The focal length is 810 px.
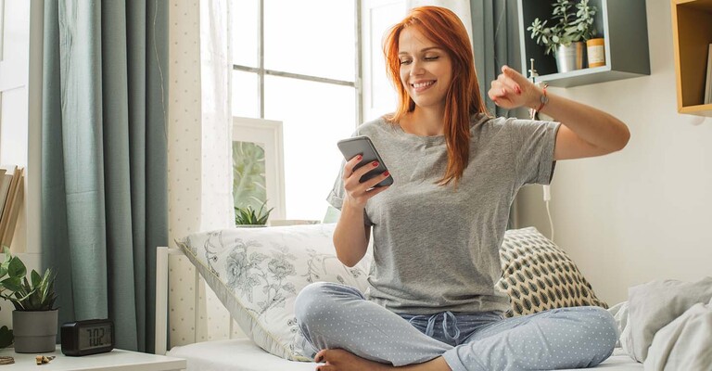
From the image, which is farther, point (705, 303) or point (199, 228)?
point (199, 228)

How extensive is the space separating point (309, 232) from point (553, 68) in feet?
4.45

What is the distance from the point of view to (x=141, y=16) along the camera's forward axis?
2119 millimetres

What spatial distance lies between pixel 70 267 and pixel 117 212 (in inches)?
6.9

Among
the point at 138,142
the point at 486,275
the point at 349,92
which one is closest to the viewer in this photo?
the point at 486,275

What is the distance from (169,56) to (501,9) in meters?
1.57

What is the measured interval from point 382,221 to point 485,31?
1668 millimetres

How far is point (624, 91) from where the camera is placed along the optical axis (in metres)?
2.96

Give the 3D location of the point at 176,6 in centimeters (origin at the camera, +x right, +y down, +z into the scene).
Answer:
(-50, -50, 227)

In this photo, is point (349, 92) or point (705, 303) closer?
point (705, 303)

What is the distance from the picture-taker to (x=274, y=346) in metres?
1.87

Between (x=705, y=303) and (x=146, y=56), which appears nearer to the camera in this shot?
(x=705, y=303)

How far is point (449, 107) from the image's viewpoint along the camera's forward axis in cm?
185

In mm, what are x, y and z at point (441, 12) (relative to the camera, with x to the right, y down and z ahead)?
(198, -399, 1871)

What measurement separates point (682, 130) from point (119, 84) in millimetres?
1877

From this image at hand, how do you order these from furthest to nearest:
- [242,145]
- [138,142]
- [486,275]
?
[242,145] → [138,142] → [486,275]

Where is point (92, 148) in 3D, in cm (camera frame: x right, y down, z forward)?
(-64, -9, 196)

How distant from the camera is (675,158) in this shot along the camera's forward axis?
2.82 m

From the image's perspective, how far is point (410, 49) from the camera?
185 centimetres

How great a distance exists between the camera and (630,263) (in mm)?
2961

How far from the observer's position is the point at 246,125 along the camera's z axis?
2.66 m

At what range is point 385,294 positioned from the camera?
5.83 ft

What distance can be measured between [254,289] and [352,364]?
1.60 ft
